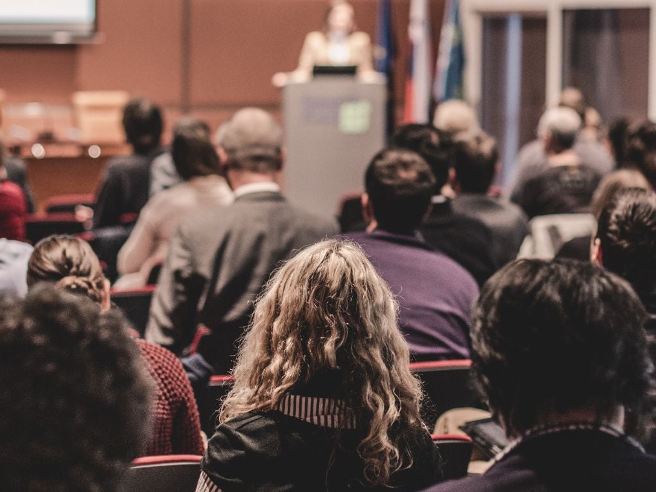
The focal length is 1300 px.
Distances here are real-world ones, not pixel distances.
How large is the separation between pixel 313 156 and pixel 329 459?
20.8ft

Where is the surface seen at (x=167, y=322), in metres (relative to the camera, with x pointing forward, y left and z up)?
(4.07, 0.51, -0.24)

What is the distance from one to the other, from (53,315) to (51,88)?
29.2 ft

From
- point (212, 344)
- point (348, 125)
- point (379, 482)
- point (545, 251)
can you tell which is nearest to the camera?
point (379, 482)

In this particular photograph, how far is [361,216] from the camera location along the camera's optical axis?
21.7 ft

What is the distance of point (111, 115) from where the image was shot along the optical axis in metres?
9.69

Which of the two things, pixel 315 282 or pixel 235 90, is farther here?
pixel 235 90

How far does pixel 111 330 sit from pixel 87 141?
27.4ft

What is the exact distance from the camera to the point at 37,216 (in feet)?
19.8

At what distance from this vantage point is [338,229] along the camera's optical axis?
4228mm

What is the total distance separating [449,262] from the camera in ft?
12.5

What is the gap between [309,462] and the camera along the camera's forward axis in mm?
2100

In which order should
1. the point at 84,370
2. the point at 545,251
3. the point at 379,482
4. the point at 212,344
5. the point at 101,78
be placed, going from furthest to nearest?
the point at 101,78 > the point at 545,251 > the point at 212,344 > the point at 379,482 > the point at 84,370

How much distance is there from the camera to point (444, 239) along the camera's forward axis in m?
4.42

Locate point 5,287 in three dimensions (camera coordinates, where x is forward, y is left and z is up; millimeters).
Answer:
(3536, 888, -115)

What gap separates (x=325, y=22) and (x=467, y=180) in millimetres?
5916

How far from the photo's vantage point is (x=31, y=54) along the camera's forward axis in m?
9.78

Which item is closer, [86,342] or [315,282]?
[86,342]

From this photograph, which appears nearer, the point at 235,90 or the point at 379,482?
the point at 379,482

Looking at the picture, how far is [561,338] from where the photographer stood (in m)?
1.69

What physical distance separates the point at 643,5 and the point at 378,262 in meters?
7.09

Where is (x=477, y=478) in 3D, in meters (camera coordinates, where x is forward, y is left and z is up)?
(1.66, -0.18, -0.29)

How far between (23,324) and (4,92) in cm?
883
